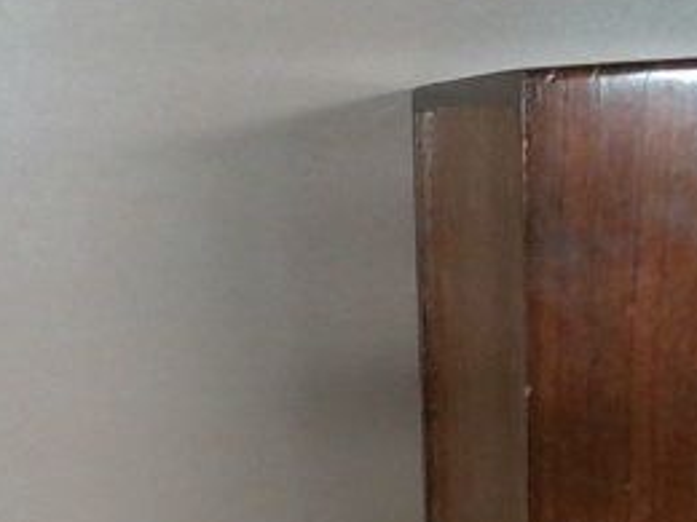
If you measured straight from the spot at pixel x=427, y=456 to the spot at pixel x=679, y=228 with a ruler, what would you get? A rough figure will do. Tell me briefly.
I'd say 10 inches.

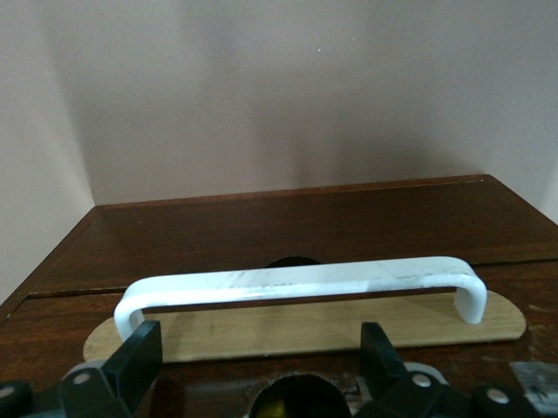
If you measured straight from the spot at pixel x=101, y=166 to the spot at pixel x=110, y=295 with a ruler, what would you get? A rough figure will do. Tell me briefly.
I'd say 5 inches.

